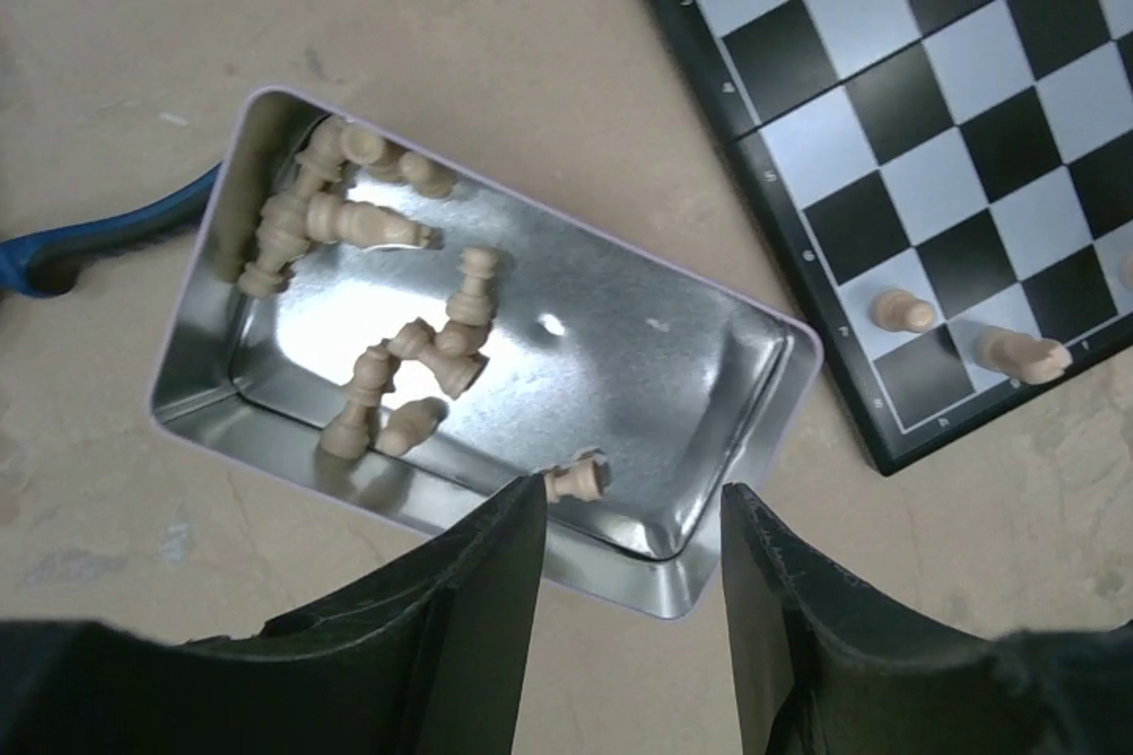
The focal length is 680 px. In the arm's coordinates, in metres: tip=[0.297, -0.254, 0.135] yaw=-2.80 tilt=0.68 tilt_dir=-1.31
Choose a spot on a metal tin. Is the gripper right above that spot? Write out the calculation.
Metal tin: pixel (645, 368)
Spot straight below the gripper: (625, 392)
Error right in the image ≈ 0.008 m
Error up in the image ≈ 0.009 m
Image right, in the arm's axes = (cos(yaw), sin(yaw)) = (cos(-2.80), sin(-2.80)) = (-0.942, -0.335)
Image up, in the arm's axes = (-sin(yaw), cos(yaw)) = (0.335, -0.942)
Move = error right × image right + error up × image up = 0.008 × (-0.942, -0.335) + 0.009 × (0.335, -0.942) = (-0.005, -0.011) m
Target = tip + move = (0.297, -0.254) + (-0.005, -0.011) = (0.292, -0.265) m
Length of the move = √((-0.005)² + (-0.011)²) = 0.012 m
Lined up (within 0.02 m)? 0.012 < 0.02, so yes
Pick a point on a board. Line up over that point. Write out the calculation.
Board: pixel (974, 142)
Spot straight below the gripper: (625, 392)
Error right in the image ≈ 0.127 m
Error up in the image ≈ 0.094 m
Image right, in the arm's axes = (cos(yaw), sin(yaw)) = (cos(-2.80), sin(-2.80)) = (-0.942, -0.335)
Image up, in the arm's axes = (-sin(yaw), cos(yaw)) = (0.335, -0.942)
Move = error right × image right + error up × image up = 0.127 × (-0.942, -0.335) + 0.094 × (0.335, -0.942) = (-0.088, -0.131) m
Target = tip + move = (0.297, -0.254) + (-0.088, -0.131) = (0.209, -0.385) m
Length of the move = √((-0.088)² + (-0.131)²) = 0.158 m
Lined up before moving (within 0.02 m)? 0.158 ≥ 0.02, so no
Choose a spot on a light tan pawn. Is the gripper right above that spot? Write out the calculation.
Light tan pawn: pixel (1026, 357)
Spot straight below the gripper: (625, 392)
Error right in the image ≈ 0.136 m
Error up in the image ≈ 0.019 m
Image right, in the arm's axes = (cos(yaw), sin(yaw)) = (cos(-2.80), sin(-2.80)) = (-0.942, -0.335)
Image up, in the arm's axes = (-sin(yaw), cos(yaw)) = (0.335, -0.942)
Move = error right × image right + error up × image up = 0.136 × (-0.942, -0.335) + 0.019 × (0.335, -0.942) = (-0.122, -0.063) m
Target = tip + move = (0.297, -0.254) + (-0.122, -0.063) = (0.175, -0.317) m
Length of the move = √((-0.122)² + (-0.063)²) = 0.137 m
Lined up (within 0.02 m)? 0.137 ≥ 0.02, so no
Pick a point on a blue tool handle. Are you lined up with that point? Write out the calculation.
Blue tool handle: pixel (38, 260)
Spot straight below the gripper: (625, 392)
Error right in the image ≈ -0.197 m
Error up in the image ≈ 0.050 m
Image right, in the arm's axes = (cos(yaw), sin(yaw)) = (cos(-2.80), sin(-2.80)) = (-0.942, -0.335)
Image up, in the arm's axes = (-sin(yaw), cos(yaw)) = (0.335, -0.942)
Move = error right × image right + error up × image up = -0.197 × (-0.942, -0.335) + 0.050 × (0.335, -0.942) = (0.202, 0.019) m
Target = tip + move = (0.297, -0.254) + (0.202, 0.019) = (0.499, -0.235) m
Length of the move = √(0.202² + 0.019²) = 0.203 m
Lined up (within 0.02 m)? 0.203 ≥ 0.02, so no
